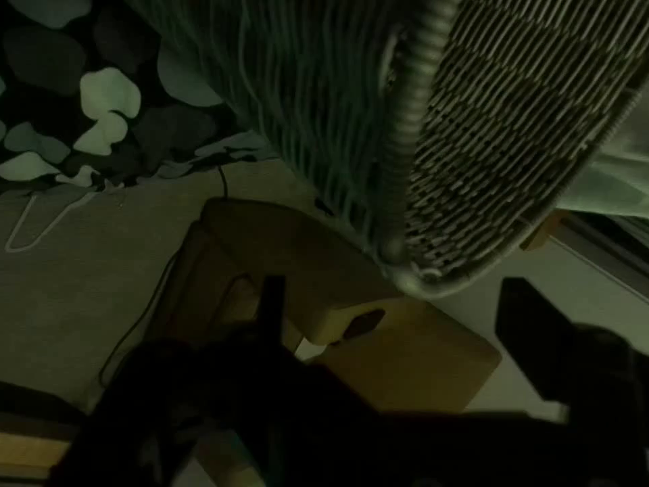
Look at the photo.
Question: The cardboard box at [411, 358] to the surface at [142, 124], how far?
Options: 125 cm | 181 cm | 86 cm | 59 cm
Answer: 181 cm

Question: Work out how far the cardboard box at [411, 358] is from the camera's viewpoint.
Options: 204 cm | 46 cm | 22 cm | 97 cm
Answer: 204 cm

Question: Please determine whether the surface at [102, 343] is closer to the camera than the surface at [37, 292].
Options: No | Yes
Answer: No

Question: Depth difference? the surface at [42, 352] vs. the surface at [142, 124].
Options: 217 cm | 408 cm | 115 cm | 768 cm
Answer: 115 cm

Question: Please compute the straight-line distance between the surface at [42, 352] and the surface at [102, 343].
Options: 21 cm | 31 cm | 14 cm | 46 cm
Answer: 21 cm

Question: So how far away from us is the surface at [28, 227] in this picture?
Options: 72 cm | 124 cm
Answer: 124 cm

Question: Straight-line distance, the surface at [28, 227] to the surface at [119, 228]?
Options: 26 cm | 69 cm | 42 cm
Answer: 26 cm

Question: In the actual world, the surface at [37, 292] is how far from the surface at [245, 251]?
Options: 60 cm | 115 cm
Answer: 60 cm

